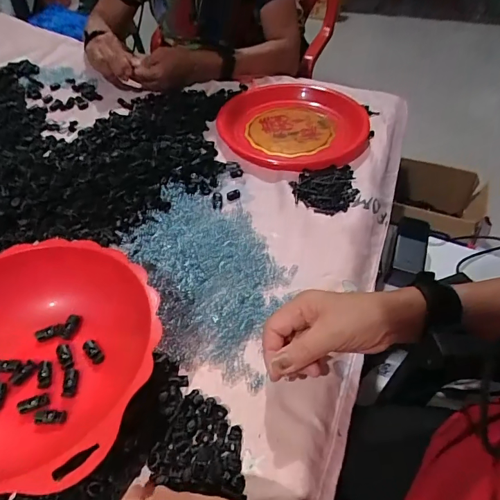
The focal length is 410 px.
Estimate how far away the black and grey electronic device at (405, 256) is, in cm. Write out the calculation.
Opposite edges: (416, 219), (401, 287)
Actual span ≈ 12.4 cm
Span in the image = √((416 - 401)² + (287 - 219)²) = 70 px
Depth = focal length × actual span / span in the image = 410 × 12.4 / 70 = 72.6 cm
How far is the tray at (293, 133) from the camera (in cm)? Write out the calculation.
Opposite edges: (215, 127), (370, 127)
Actual span ≈ 27.9 cm
Span in the image = 370 - 215 = 155 px
Depth = focal length × actual span / span in the image = 410 × 27.9 / 155 = 73.8 cm
